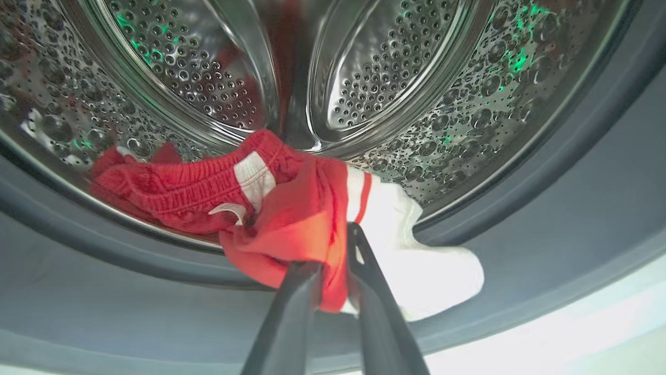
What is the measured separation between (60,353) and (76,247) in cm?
5.8

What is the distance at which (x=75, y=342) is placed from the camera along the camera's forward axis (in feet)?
0.358

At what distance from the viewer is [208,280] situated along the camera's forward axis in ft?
0.550

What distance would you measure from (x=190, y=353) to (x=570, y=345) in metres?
0.219

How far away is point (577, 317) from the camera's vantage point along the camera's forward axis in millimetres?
148

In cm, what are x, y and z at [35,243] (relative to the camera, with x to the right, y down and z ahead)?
(-14.6, 2.8, 12.2)

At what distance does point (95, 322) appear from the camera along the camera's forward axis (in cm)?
12.1

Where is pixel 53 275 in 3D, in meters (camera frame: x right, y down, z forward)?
(-0.135, 0.042, 0.120)

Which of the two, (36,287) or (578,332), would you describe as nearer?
(36,287)

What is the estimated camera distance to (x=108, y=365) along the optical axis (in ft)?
0.370

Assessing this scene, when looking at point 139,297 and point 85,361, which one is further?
point 139,297

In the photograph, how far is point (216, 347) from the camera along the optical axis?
13.8 cm

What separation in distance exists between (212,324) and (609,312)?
8.77 inches

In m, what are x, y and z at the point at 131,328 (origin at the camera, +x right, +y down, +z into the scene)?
(-0.101, 0.071, 0.129)

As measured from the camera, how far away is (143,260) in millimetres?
159

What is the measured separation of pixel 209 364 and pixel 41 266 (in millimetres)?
93

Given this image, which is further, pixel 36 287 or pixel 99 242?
pixel 99 242

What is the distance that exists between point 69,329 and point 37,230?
55mm

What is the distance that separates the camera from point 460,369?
0.170 metres

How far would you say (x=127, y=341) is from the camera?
4.89 inches

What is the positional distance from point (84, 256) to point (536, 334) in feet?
0.874
